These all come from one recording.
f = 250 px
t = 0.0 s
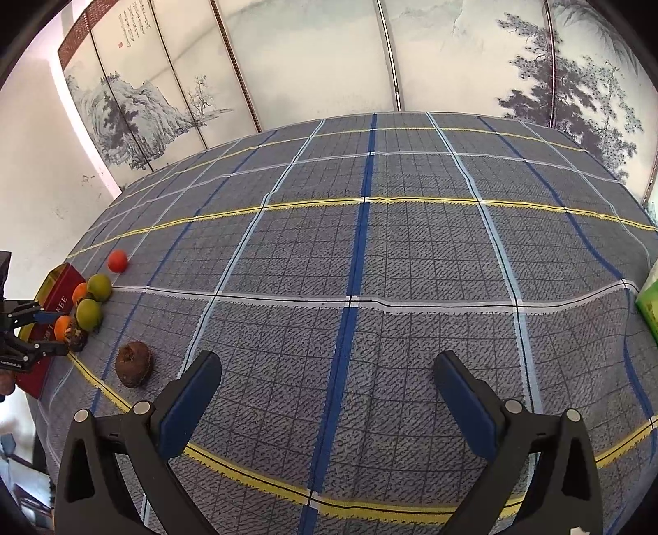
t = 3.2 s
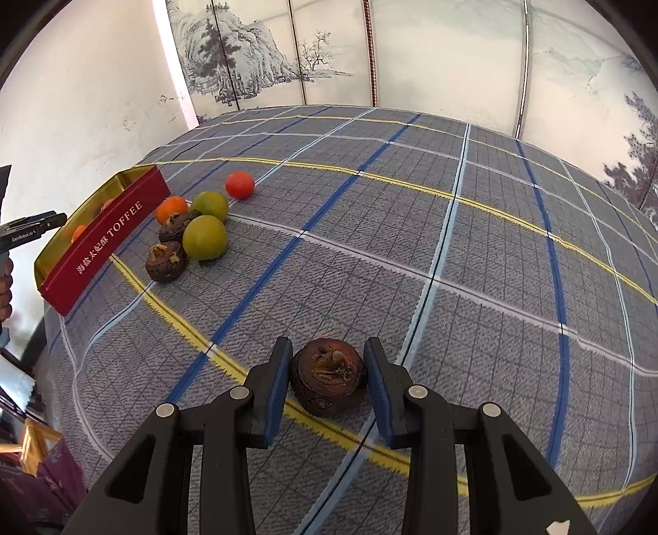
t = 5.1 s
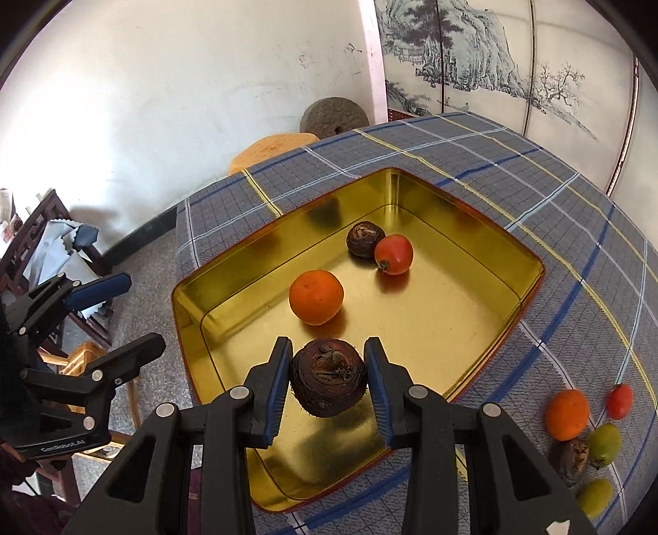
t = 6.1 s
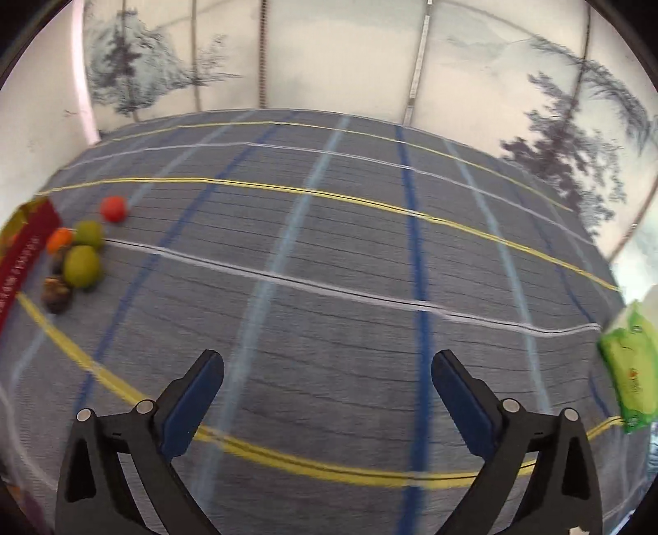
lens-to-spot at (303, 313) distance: 16.3 cm
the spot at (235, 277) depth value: 17.6 cm
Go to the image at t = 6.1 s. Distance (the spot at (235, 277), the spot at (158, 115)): 143.1 cm
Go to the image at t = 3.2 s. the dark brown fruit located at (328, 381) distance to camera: 10.2 cm
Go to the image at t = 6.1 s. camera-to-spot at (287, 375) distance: 13.6 cm
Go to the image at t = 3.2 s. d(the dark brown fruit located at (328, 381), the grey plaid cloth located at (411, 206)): 16.9 cm
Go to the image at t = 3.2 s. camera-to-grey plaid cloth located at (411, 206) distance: 20.9 cm
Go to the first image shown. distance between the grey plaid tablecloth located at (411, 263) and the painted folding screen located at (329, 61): 76.2 cm
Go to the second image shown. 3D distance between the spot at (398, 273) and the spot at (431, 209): 8.3 cm
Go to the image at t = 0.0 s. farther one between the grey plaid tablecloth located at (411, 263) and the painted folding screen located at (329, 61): The painted folding screen
